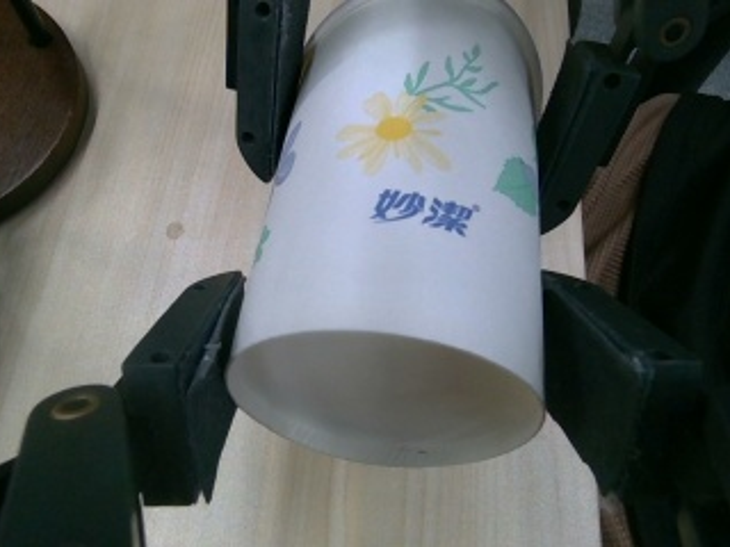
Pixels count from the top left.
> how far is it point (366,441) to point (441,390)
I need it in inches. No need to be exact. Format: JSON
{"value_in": 1}
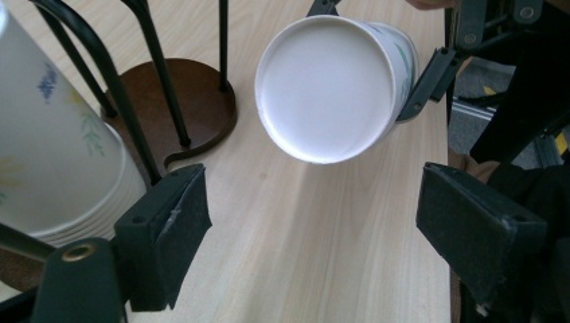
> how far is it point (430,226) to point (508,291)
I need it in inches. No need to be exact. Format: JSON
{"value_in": 1}
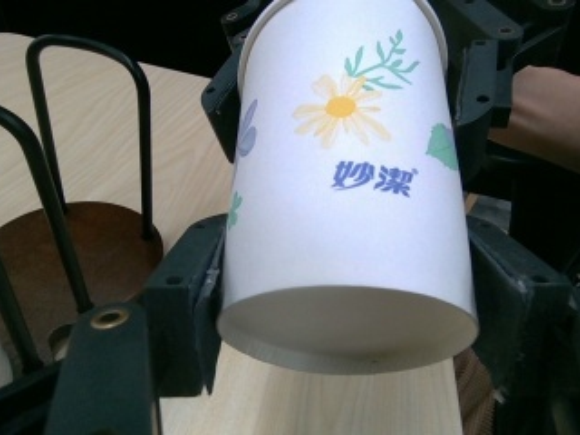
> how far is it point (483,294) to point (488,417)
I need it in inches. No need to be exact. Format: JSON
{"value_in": 10}
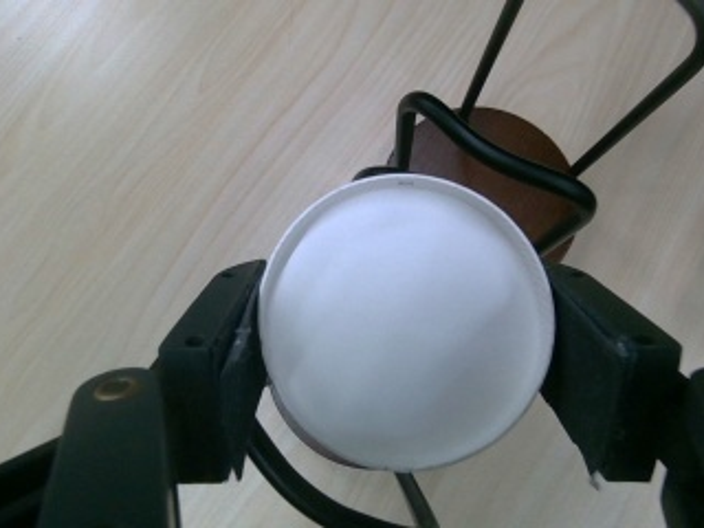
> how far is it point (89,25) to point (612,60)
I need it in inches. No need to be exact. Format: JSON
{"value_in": 13}
